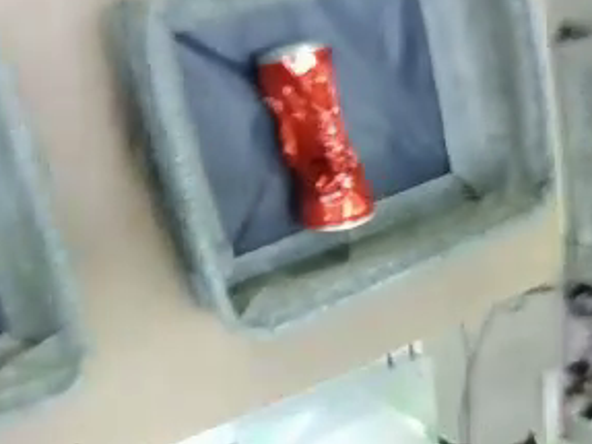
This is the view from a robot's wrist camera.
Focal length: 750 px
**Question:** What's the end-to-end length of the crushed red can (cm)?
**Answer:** 12.6cm

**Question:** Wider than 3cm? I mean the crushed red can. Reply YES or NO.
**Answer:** YES

